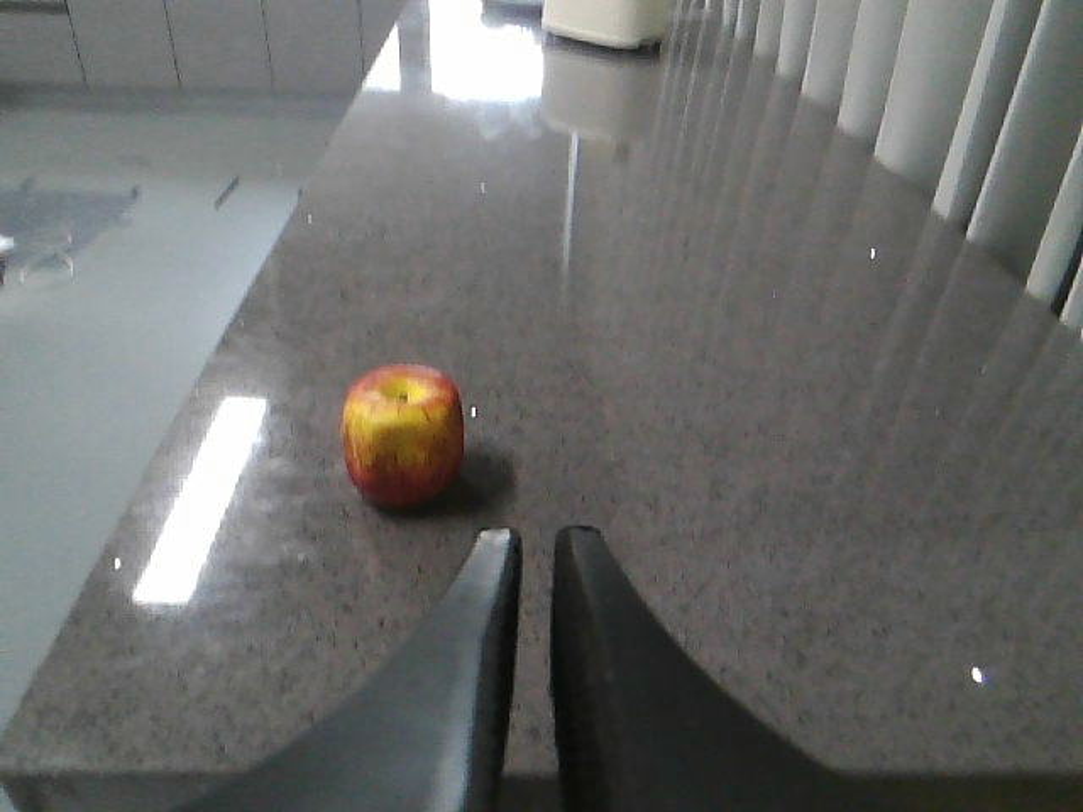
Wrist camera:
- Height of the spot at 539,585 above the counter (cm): 0.0
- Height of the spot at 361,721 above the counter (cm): 25.4
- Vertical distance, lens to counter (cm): 32.0
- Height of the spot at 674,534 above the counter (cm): 0.0
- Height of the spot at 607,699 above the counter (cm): 25.3
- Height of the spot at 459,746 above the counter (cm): 25.7
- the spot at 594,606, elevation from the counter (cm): 24.6
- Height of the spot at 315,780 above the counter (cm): 25.8
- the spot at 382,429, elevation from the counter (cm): 6.0
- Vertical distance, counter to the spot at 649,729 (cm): 25.6
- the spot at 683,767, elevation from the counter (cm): 25.7
